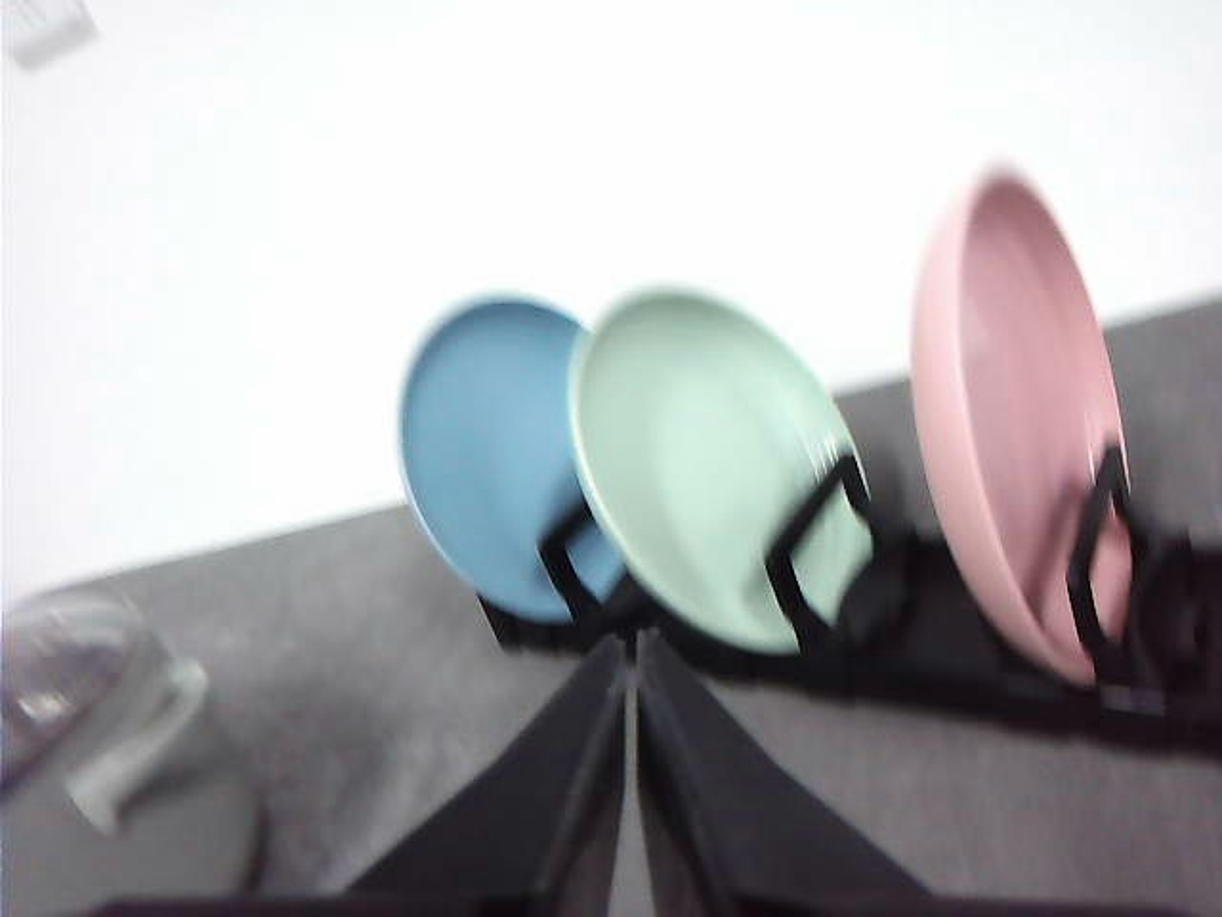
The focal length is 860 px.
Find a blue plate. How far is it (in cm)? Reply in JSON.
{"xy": [485, 440], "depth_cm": 53.6}
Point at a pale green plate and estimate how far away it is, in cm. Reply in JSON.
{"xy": [707, 430], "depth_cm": 48.3}
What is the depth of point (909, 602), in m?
0.453
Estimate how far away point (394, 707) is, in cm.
53.3
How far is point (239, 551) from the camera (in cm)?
90.5
